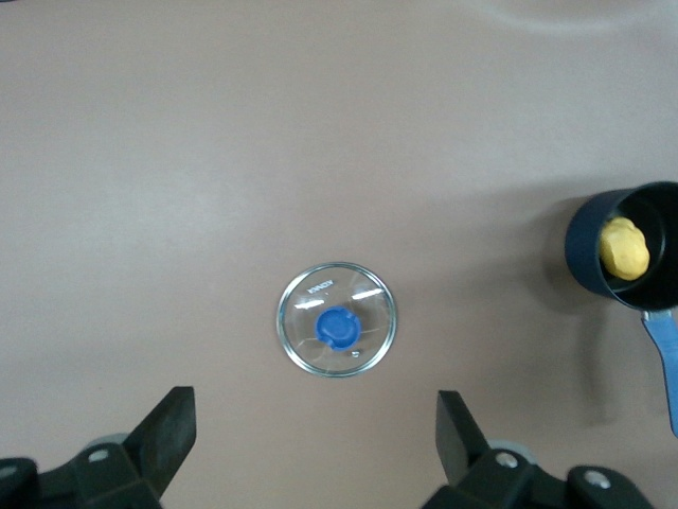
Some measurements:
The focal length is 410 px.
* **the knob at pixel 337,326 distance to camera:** 550 mm
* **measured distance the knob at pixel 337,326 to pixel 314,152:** 247 mm
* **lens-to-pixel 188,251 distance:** 592 mm
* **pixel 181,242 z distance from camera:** 590 mm
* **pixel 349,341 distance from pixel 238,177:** 278 mm
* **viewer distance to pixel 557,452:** 639 mm
